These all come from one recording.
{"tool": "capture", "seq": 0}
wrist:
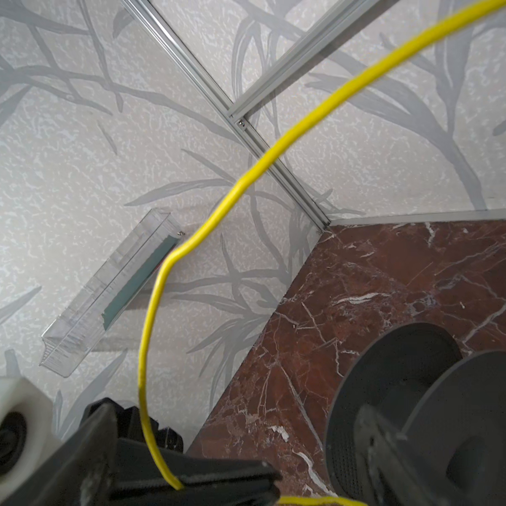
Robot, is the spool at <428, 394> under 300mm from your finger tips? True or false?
True

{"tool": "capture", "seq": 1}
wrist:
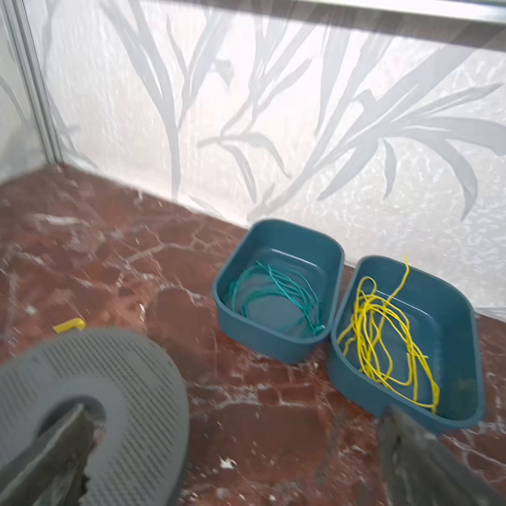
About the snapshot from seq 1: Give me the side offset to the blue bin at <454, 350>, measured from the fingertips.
Right by 314mm

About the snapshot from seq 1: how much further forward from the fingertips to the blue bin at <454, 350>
Around 232mm

